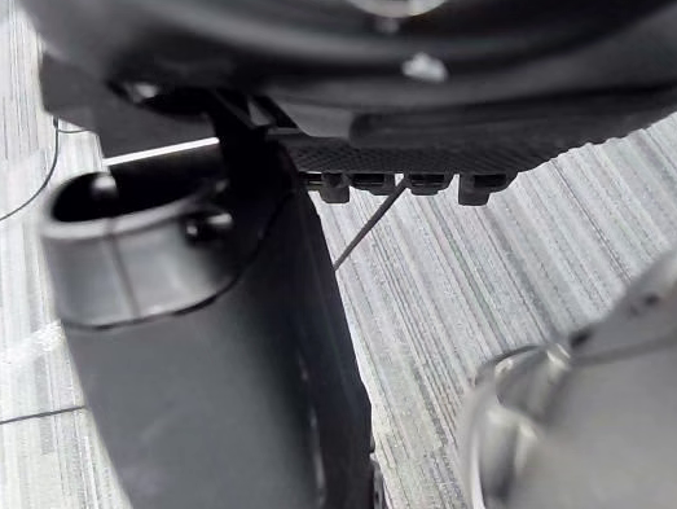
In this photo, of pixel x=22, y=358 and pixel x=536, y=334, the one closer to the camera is pixel x=536, y=334.
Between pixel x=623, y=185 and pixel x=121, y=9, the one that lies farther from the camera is pixel x=623, y=185.
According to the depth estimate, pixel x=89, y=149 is ninety-four centimetres from the camera.
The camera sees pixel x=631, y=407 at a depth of ten centimetres.
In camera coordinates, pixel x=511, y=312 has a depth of fifty-two centimetres.
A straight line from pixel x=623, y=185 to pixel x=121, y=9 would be sixty-one centimetres long.
